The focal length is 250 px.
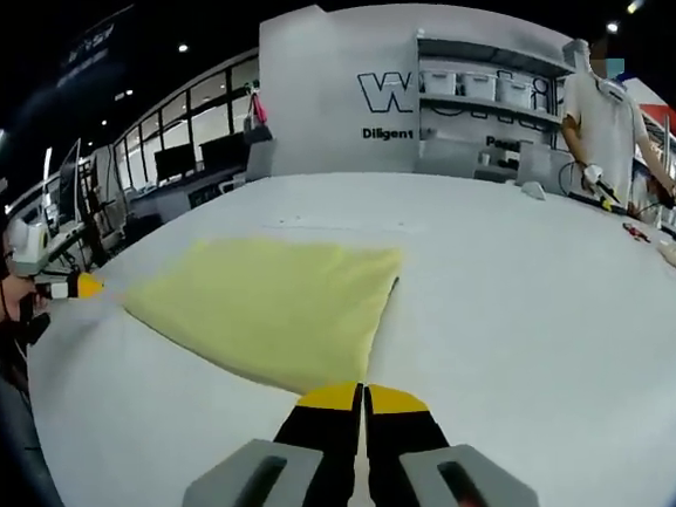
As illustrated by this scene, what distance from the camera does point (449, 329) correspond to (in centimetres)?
19.2

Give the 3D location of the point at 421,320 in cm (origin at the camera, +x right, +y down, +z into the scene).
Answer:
(7.4, 6.0, 20.7)

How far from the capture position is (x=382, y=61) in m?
1.960

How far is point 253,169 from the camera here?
213.8cm

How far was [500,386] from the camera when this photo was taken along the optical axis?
131mm

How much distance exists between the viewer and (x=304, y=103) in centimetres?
232.2

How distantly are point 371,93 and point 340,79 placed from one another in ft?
1.230

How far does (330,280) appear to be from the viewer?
0.879 ft

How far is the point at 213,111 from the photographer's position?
319.5 centimetres

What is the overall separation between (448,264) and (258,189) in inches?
30.56

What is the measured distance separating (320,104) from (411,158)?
1.137 meters

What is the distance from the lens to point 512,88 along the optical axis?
1.261 meters

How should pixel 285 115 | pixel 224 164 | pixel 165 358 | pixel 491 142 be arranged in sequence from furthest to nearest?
pixel 224 164, pixel 285 115, pixel 491 142, pixel 165 358

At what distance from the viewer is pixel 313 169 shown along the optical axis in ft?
8.726

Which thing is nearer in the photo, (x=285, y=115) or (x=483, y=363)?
(x=483, y=363)

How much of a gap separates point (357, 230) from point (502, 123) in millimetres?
2532

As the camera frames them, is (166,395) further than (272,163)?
No

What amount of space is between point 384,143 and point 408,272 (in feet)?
7.988

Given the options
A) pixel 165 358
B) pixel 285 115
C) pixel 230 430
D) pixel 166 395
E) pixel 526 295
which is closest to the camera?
pixel 230 430

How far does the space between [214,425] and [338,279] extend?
18.9 centimetres

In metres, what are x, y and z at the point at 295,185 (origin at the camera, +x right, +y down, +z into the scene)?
(-0.146, -0.234, 0.823)

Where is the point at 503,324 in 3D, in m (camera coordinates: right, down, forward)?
(0.151, 0.064, 0.184)

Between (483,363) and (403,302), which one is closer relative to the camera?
(483,363)
